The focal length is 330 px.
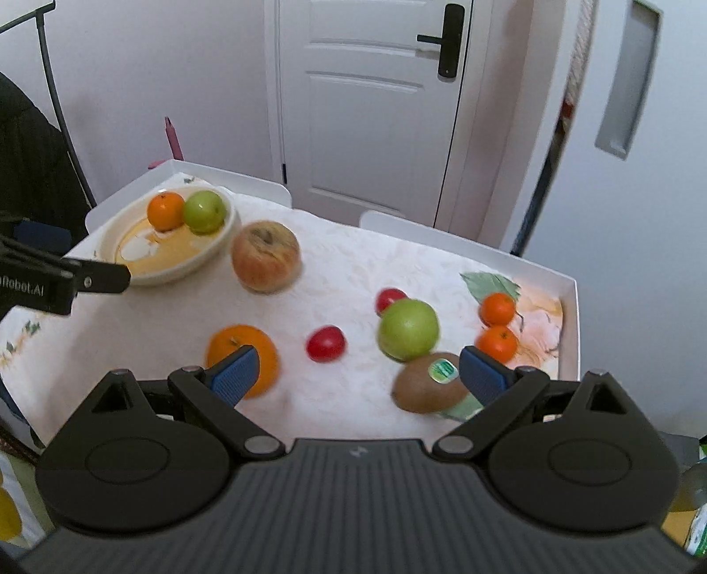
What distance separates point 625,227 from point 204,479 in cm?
47.1

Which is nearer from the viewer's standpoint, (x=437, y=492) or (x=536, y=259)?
(x=437, y=492)

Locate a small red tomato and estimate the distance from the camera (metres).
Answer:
[326, 343], 0.273 metres

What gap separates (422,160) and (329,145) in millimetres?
411

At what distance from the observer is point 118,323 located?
11.46 inches

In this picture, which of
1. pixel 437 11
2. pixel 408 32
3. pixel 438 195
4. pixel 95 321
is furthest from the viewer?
pixel 438 195

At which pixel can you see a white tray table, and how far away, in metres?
[570,309], 0.304 metres

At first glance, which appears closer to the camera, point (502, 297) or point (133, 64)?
point (502, 297)

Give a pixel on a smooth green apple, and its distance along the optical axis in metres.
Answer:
(409, 329), 0.266 metres

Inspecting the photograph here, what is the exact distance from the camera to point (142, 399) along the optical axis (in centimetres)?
6.5

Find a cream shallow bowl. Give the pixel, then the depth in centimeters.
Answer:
[137, 280], 30.0 centimeters

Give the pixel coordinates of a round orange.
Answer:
(267, 359)

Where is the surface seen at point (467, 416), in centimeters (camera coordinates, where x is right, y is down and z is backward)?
(9.3, 12.2, -24.7)

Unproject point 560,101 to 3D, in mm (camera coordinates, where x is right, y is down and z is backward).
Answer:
(221, -185, -273)

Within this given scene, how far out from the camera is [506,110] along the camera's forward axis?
95.0 centimetres

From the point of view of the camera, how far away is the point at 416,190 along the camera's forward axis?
132.1 centimetres

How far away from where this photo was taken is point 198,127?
1.022m

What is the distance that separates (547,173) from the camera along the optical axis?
34.2 cm

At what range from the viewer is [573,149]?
30.0 cm

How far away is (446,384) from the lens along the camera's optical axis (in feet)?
0.770

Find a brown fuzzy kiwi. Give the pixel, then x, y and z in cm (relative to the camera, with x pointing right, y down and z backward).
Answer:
(429, 389), at (5.5, 8.9, -23.5)

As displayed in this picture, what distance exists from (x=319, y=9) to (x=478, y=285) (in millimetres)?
1209

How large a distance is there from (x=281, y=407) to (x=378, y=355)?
0.099 m
